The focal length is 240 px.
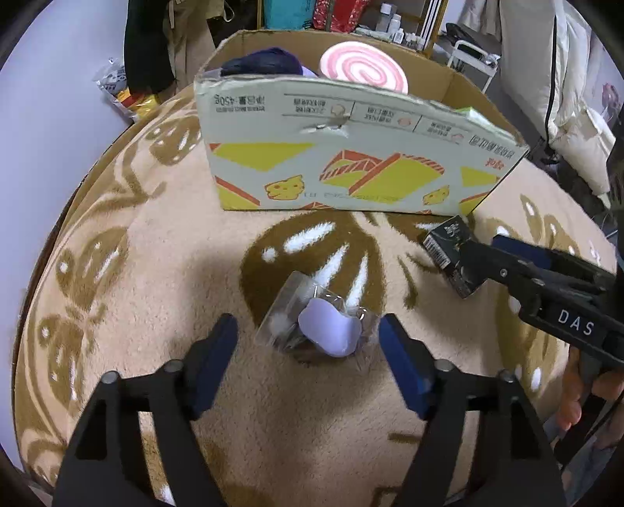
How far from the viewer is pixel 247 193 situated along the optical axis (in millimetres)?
167

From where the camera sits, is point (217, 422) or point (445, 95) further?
point (445, 95)

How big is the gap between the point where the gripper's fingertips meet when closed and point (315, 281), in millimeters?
44

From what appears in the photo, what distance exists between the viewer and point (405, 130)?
120 mm

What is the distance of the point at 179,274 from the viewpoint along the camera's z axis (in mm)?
163

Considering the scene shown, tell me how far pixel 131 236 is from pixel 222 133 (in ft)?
0.45

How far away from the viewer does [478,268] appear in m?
0.13

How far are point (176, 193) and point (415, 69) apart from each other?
28.1cm

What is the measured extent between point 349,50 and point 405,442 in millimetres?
310

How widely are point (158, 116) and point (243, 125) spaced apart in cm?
32.2

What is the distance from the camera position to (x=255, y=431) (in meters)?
0.12

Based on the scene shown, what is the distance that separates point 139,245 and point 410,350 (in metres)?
0.21

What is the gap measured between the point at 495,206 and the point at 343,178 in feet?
0.77

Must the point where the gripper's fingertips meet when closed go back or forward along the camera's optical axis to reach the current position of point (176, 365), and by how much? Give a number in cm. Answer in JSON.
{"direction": "back", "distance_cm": 6.1}

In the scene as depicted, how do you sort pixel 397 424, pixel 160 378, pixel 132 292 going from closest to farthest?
1. pixel 160 378
2. pixel 397 424
3. pixel 132 292

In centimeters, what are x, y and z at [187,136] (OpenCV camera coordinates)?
(-15.1, -14.7, 24.6)

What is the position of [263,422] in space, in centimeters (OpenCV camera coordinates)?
(-2.9, 10.9, 12.6)

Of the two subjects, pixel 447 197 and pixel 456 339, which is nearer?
pixel 456 339

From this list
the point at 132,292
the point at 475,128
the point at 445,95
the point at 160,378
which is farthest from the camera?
the point at 445,95

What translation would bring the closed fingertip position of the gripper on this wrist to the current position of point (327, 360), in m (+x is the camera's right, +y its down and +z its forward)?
(0.013, 0.036, 0.020)

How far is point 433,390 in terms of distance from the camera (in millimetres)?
65

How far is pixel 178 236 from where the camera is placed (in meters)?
0.18

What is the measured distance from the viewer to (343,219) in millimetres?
197

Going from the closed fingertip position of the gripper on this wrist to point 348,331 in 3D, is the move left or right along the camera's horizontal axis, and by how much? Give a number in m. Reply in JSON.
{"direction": "right", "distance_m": 0.026}

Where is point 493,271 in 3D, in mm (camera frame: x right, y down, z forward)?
(113, 10, 115)

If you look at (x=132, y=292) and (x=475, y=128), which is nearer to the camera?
(x=475, y=128)

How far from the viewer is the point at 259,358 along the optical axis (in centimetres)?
14.6
